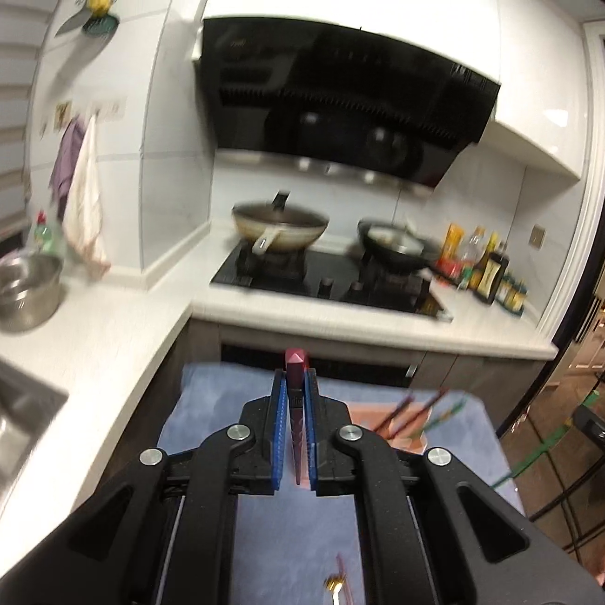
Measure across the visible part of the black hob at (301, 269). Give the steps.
True size ≈ 71.2 cm
Opposite edges: (227, 257), (430, 291)
Apparent size = sqrt((430 - 227)^2 + (291 - 257)^2) = 206 px
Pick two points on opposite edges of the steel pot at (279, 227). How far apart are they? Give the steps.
True size ≈ 17.6 cm
Opposite edges: (274, 198), (291, 251)
Apparent size = sqrt((291 - 274)^2 + (251 - 198)^2) = 56 px
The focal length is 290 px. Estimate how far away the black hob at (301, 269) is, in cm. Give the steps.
Depth = focal length * true size / apparent size = 290 * 71.2 / 206 = 100.2 cm
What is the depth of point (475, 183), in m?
1.038
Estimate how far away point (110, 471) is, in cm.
34.3
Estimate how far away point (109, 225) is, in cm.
60.9
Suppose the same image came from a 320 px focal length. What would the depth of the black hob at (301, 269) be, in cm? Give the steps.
Depth = focal length * true size / apparent size = 320 * 71.2 / 206 = 110.6 cm
